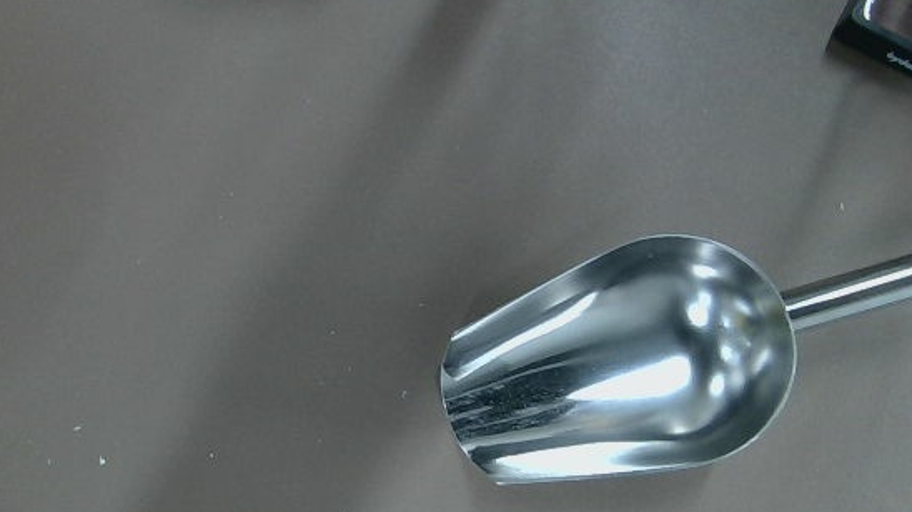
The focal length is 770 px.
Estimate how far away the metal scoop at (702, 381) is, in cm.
32.0
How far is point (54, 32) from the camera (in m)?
0.377
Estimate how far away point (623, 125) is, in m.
0.368
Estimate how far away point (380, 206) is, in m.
0.366
